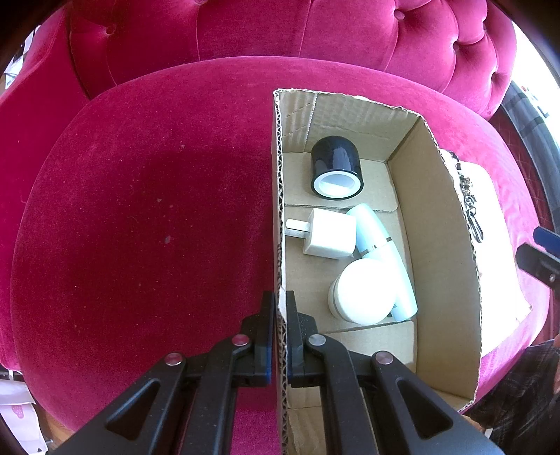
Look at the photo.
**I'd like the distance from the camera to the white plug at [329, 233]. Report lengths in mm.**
129 mm

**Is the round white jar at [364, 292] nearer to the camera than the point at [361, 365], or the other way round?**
The point at [361, 365]

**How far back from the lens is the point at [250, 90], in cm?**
21.3 cm

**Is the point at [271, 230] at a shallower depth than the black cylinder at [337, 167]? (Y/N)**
N

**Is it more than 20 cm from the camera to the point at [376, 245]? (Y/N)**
N

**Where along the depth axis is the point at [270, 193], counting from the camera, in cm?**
16.6 cm

